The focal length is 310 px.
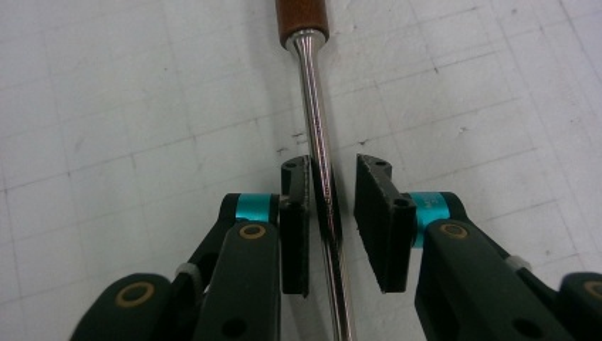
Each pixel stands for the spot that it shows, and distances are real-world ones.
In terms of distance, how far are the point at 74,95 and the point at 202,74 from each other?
50 millimetres

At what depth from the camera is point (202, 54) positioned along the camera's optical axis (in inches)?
4.70

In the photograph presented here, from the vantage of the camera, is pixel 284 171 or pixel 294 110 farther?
pixel 294 110

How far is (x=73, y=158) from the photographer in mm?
115

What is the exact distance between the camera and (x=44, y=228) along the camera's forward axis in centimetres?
11.1

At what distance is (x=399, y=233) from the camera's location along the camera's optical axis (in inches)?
2.74

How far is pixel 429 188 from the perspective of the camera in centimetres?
11.1

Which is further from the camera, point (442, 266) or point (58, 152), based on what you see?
point (58, 152)

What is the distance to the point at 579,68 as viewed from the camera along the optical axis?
116mm

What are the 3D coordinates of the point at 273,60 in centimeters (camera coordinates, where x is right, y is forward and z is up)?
(-1.1, 11.9, 4.2)

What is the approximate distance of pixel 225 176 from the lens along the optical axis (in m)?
0.113

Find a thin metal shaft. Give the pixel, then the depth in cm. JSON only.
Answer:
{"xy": [317, 107], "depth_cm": 9.3}

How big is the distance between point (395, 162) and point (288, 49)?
0.054m

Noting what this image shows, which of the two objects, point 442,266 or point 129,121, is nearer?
point 442,266

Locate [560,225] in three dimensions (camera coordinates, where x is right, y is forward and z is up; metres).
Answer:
(0.092, 0.108, -0.020)

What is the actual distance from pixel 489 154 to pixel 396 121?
0.035 meters

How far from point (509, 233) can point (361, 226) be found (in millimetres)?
59

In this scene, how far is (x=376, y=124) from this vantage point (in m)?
0.114
